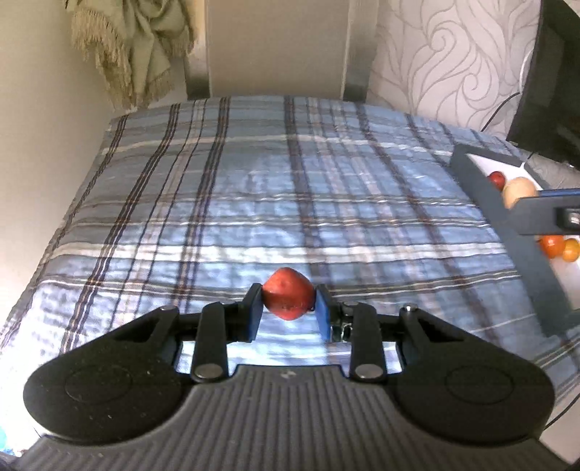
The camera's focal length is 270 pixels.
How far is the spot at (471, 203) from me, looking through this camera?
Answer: around 29.2 cm
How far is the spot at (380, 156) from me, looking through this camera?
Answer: around 36.0 cm
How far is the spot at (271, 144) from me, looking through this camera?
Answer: around 36.5 cm
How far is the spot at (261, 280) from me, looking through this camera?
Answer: around 20.4 cm
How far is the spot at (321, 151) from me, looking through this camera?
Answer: around 35.7 cm
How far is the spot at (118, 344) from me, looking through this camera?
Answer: around 6.3 cm
